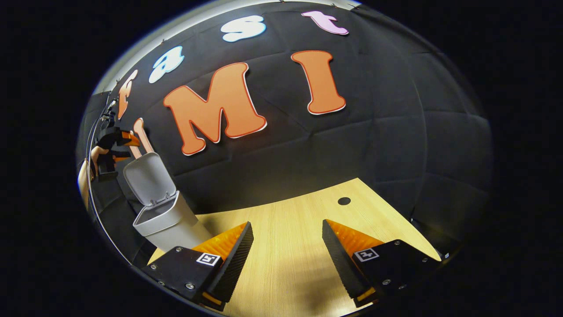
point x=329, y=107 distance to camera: 45 cm
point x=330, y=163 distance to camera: 56 cm
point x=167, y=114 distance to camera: 39 cm
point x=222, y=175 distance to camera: 54 cm
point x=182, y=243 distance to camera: 27 cm
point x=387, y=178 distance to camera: 62 cm
